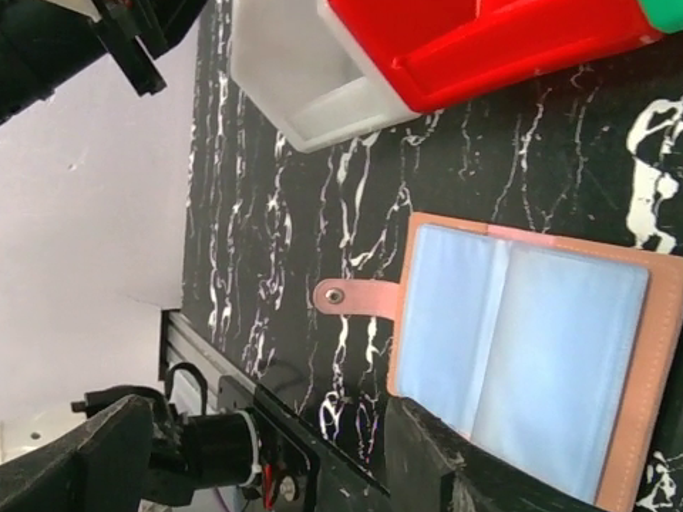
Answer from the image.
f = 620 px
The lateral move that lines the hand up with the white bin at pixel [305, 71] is 0.7 inches to the right.
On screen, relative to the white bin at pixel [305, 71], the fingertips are lower.
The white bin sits 15.2 inches from the camera.
